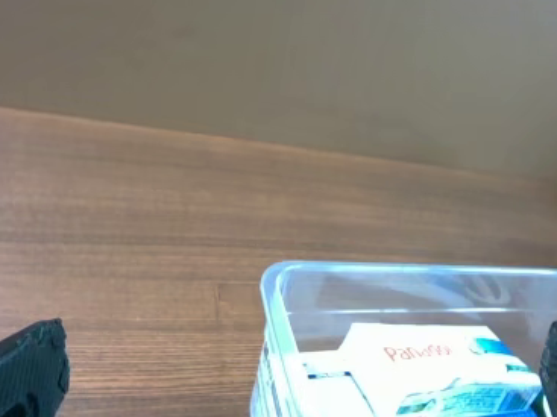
Along the gripper's pointing direction, would the container seen at (322, 294) lie beyond a 100 millimeters advance? (Y/N)
=> Y
how far left-right is the container seen at (322, 294) relative to the hand
Use a full sentence.
=> Seen from the wrist camera, the container seen at (322, 294) is offset from the fingertips by 9 millimeters to the right.
